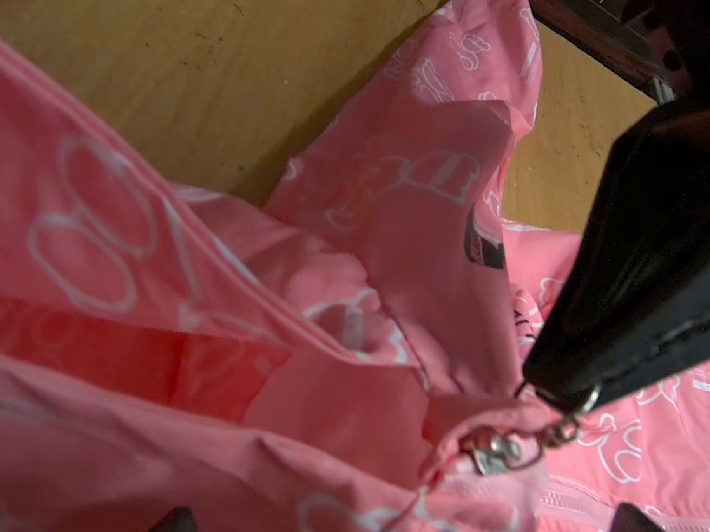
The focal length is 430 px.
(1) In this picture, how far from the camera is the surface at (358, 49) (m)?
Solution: 0.368
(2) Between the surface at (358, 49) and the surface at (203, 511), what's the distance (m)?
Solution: 0.343
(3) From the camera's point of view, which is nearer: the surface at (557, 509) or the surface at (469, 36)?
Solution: surface at (557, 509)
